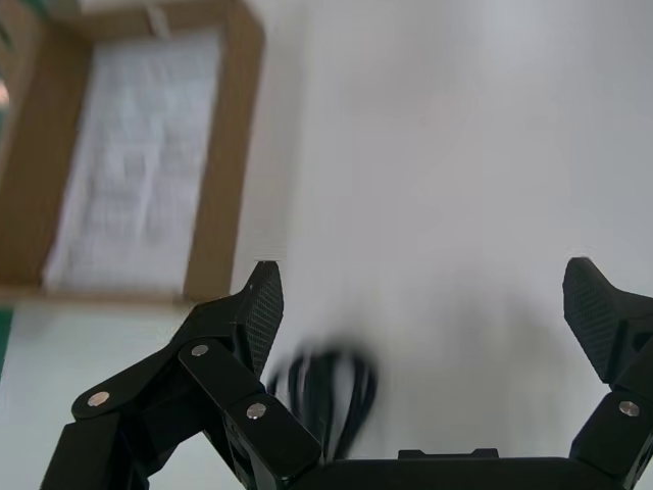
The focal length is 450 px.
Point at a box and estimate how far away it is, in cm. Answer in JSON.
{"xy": [40, 48], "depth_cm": 37.9}
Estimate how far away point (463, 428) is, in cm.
27.6
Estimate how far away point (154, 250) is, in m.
0.352
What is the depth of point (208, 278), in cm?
31.2
